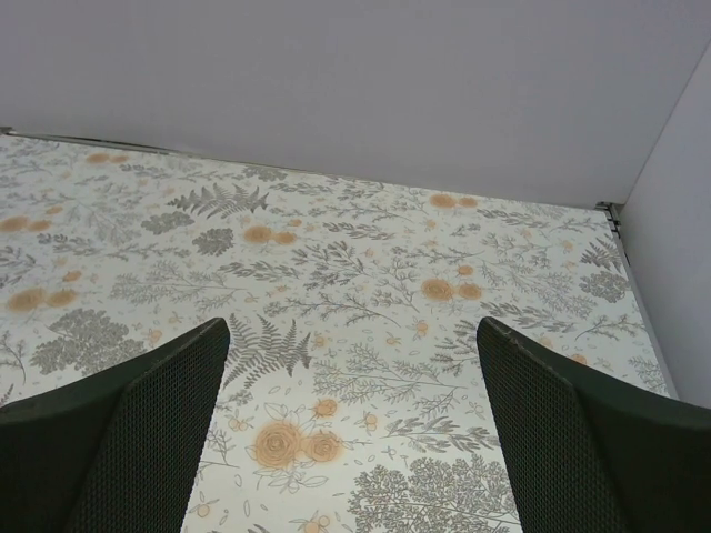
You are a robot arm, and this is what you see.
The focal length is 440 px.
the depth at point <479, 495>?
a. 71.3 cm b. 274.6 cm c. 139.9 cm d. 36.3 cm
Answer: d
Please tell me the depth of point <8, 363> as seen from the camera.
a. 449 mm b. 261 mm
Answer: a
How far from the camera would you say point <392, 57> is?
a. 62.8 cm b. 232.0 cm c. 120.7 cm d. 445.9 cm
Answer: a
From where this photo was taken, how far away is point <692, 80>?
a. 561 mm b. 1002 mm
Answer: a
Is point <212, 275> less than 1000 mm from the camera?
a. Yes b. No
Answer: a
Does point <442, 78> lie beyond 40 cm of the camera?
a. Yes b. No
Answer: a
